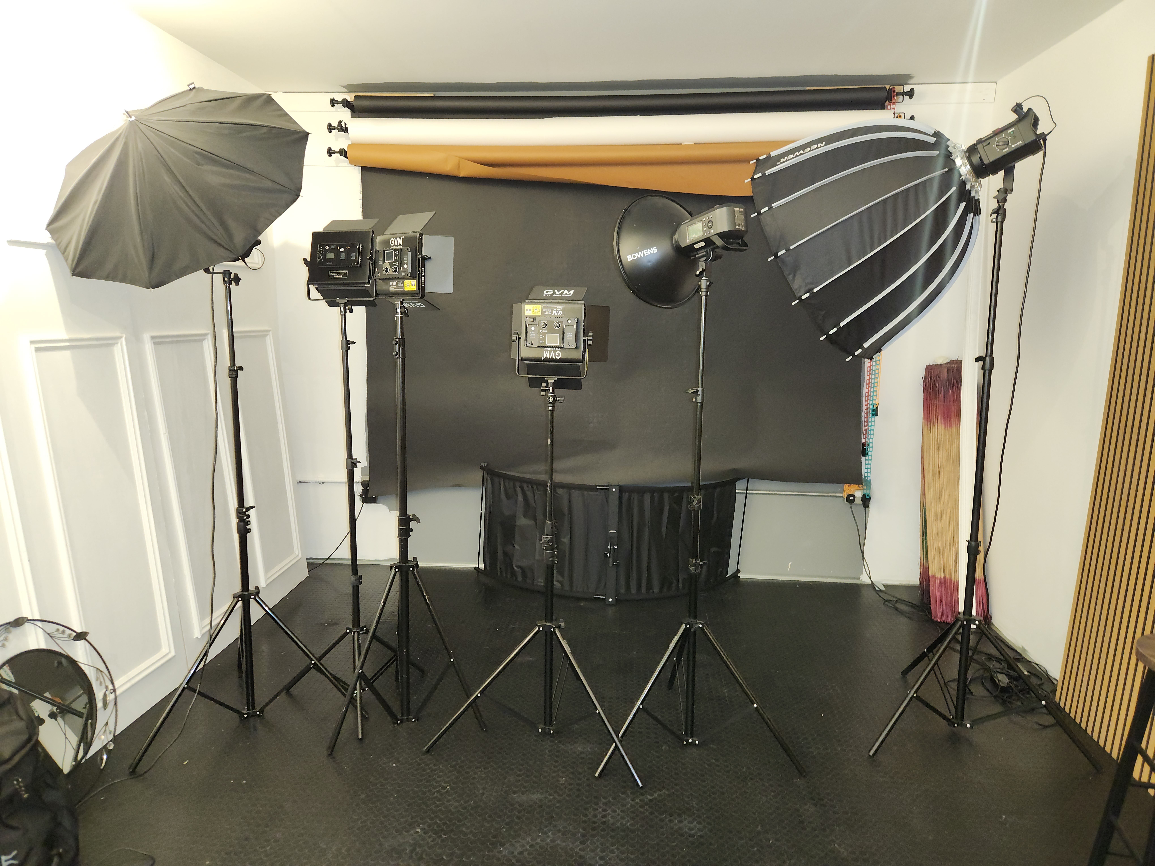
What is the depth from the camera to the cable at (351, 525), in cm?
440.0
